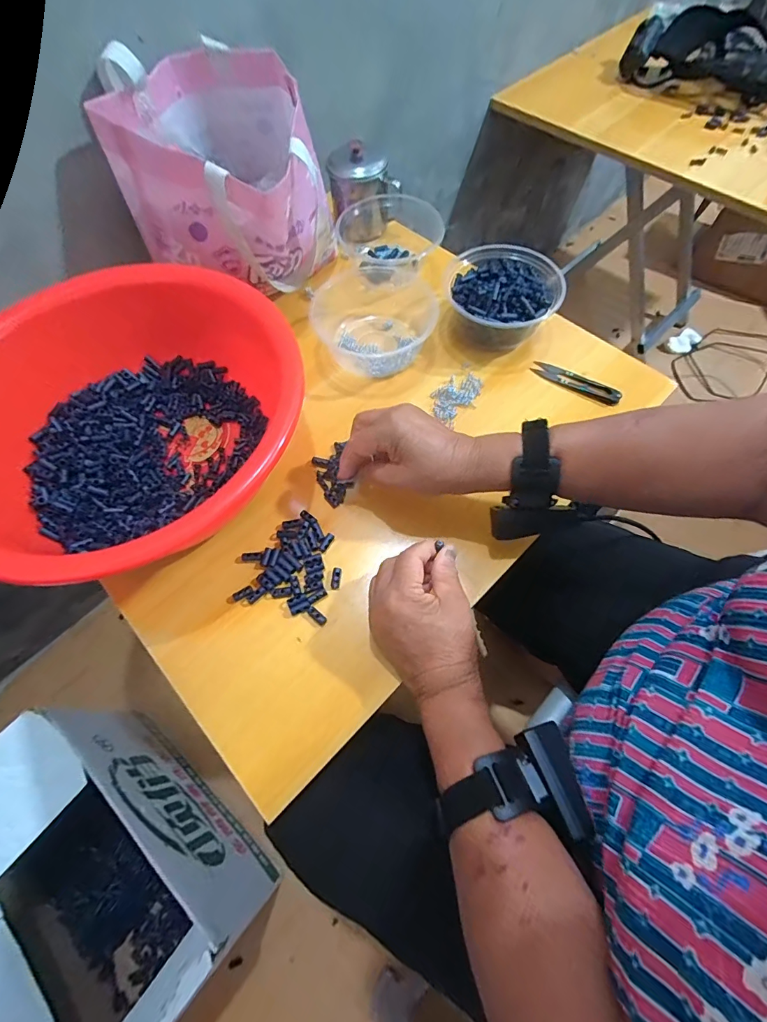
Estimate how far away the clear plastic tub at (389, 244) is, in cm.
57.7
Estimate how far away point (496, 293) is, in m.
0.476
